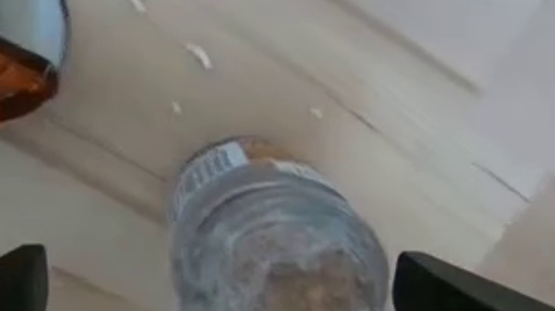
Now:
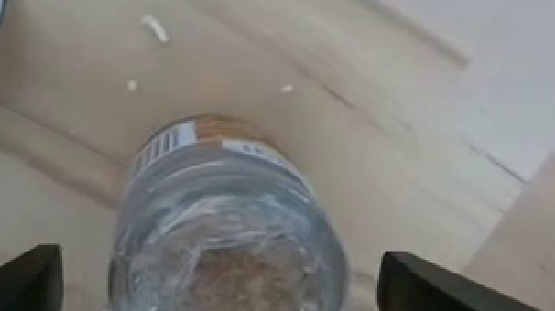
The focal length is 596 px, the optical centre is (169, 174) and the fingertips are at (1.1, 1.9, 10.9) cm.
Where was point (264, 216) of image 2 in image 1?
[324, 233]
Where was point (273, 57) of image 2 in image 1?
[306, 83]
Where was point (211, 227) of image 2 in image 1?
[279, 243]
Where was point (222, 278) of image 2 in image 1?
[287, 287]
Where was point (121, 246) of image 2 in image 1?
[187, 257]
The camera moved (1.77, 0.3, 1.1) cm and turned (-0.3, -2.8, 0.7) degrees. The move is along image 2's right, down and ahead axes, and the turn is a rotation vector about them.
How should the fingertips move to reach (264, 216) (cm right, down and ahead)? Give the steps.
Same point in image 1: (324, 233)
Lens distortion: small
Corrected for the turn = (324, 233) rotated by (0.3, 2.8, -0.7) degrees = (356, 229)
Parallax in x = 356 − 264 = 92 px
Pixels from centre = 356 − 169 = 187 px
Depth = (focal length × move right − pixels from centre × move ahead) ÷ parallax = (596 × 1.77 − 187 × 1.1) ÷ 92 = (1054.92 − 205.7) ÷ 92 = 849.22 ÷ 92 = 9.2 cm
Right of the camera = (x − centre x) × depth ÷ focal length = (264 − 169) × 9.2 ÷ 596 = 1.5 cm
Down from the camera = (y − centre y) × depth ÷ focal length = (216 − 174) × 9.2 ÷ 596 = 0.6 cm
Offset = (right, down, depth) − fingertips = (1.5, 0.6, 9.2) − (1.1, 1.9, 10.9) = (0.4, -1.3, -1.7) cm
Between the fingers? maybe
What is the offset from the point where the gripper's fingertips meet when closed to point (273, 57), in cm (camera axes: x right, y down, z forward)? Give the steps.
Same point in image 1: (306, 83)
Lens distortion: small
Corrected for the turn = (306, 83) rotated by (0.3, 2.8, -0.7) degrees = (336, 77)
Parallax in x = 336 − 273 = 63 px
Pixels from centre = 336 − 169 = 167 px
Depth = (focal length × move right − pixels from centre × move ahead) ÷ parallax = (596 × 1.77 − 167 × 1.1) ÷ 63 = (1054.92 − 183.7) ÷ 63 = 871.22 ÷ 63 = 13.8 cm
Right of the camera = (x − centre x) × depth ÷ focal length = (273 − 169) × 13.8 ÷ 596 = 2.4 cm
Down from the camera = (y − centre y) × depth ÷ focal length = (57 − 174) × 13.8 ÷ 596 = -2.7 cm
Offset = (right, down, depth) − fingertips = (2.4, -2.7, 13.8) − (1.1, 1.9, 10.9) = (1.3, -4.6, 2.9) cm
Between the fingers? no
